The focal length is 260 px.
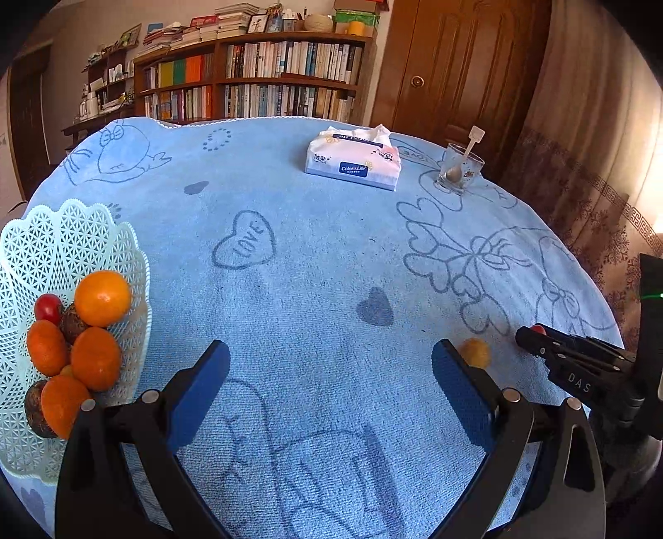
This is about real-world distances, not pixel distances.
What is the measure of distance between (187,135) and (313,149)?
0.855 ft

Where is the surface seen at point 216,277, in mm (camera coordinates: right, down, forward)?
(-88, 4, 188)

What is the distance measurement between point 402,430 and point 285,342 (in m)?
0.095

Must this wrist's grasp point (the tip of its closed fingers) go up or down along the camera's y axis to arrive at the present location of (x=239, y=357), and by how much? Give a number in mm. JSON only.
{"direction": "down", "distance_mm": 19}

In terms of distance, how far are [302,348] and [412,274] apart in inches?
4.94

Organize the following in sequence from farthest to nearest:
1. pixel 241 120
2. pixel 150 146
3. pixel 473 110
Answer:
pixel 473 110 > pixel 241 120 > pixel 150 146

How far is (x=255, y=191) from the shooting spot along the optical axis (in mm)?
278

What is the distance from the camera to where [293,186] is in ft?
0.981

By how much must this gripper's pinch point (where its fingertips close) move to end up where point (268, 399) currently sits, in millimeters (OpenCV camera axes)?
(-35, 40, 3)

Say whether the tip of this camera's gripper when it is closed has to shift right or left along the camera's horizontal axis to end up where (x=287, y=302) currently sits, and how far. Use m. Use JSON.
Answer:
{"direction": "left", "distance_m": 0.030}

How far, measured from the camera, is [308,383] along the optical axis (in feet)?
0.476

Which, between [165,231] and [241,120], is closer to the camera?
[165,231]

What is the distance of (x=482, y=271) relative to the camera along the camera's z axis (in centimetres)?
24.8

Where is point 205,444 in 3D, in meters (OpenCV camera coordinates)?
(-0.068, 0.094, 0.104)

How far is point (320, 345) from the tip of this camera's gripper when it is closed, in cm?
3.7

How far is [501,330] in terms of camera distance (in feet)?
0.637

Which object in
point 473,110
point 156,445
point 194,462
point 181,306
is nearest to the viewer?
point 156,445

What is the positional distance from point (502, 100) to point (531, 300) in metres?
1.361

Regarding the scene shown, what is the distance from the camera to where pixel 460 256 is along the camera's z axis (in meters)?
0.259

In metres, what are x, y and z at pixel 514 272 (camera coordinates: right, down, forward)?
(0.234, 0.000, 0.261)

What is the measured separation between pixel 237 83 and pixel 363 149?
1.296 metres

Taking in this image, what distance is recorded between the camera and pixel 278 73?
1.004 metres

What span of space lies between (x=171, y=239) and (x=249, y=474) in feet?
0.675

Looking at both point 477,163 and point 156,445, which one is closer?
point 156,445

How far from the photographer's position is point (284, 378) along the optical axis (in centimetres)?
14.4

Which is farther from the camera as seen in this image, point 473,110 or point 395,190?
point 473,110

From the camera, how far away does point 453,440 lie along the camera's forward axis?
0.124 m
